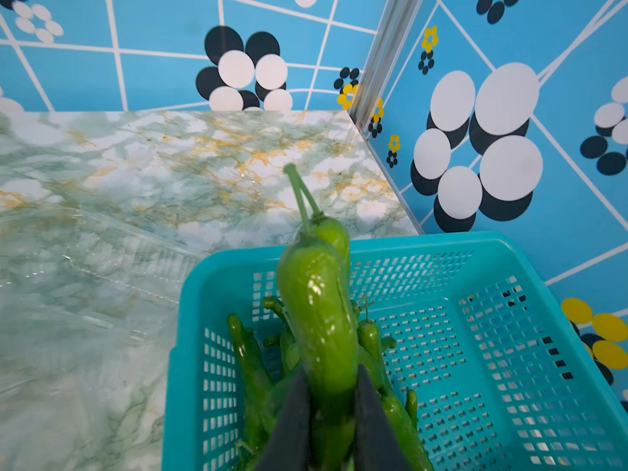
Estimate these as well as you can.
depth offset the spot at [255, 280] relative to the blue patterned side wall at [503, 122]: -4 inches
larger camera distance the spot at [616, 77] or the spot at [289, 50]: the spot at [289, 50]
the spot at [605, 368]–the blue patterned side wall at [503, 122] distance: 11 inches
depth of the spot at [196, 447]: 6 inches
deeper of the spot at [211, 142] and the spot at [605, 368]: the spot at [211, 142]
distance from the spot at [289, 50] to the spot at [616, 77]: 16 inches
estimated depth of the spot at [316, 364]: 3 inches
